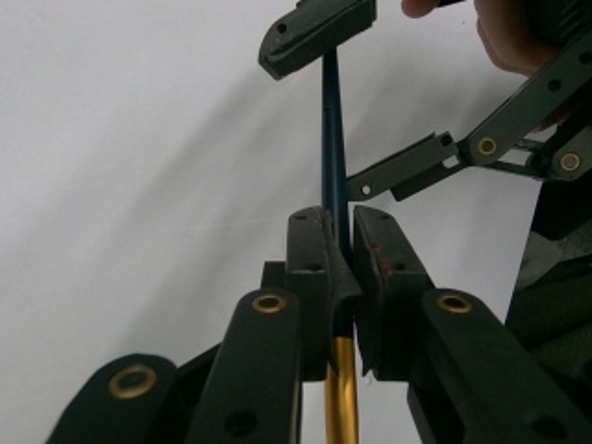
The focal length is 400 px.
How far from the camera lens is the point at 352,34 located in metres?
0.133

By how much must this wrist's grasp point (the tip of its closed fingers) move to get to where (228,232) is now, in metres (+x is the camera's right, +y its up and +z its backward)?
(-0.042, 0.003, -0.075)

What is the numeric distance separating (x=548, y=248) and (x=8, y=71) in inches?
15.83

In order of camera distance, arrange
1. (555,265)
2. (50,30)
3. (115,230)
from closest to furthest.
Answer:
(115,230) < (50,30) < (555,265)

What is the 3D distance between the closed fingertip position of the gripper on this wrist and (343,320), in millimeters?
30

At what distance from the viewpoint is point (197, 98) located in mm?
209

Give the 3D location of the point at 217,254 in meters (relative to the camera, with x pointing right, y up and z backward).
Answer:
(-0.036, -0.015, -0.183)

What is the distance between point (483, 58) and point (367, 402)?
0.765 ft

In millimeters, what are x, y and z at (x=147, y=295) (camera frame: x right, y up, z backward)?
(-63, -31, -171)

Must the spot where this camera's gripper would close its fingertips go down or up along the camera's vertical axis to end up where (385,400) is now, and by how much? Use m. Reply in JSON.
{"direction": "down", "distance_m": 0.072}

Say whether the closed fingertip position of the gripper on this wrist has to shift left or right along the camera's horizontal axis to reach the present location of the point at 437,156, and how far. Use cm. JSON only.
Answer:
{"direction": "right", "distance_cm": 3.2}

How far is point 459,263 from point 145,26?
0.693ft

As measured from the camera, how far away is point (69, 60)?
201 mm

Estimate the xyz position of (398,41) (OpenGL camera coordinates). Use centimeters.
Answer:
(6.6, 11.5, -25.6)

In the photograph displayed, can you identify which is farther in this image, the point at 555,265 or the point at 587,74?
the point at 555,265

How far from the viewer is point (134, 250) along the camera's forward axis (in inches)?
6.91

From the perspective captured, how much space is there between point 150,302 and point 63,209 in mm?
56

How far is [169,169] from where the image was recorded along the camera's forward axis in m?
0.192

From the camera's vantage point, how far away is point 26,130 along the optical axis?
18.3 centimetres

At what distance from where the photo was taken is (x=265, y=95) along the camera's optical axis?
22.0cm

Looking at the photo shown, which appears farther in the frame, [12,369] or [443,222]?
[443,222]

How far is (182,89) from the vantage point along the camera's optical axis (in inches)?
8.23

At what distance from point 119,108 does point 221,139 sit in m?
0.051

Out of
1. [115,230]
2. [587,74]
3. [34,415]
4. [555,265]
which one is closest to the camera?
[587,74]

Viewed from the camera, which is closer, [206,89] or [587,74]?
[587,74]

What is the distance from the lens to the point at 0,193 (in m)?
0.172

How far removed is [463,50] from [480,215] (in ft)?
0.391
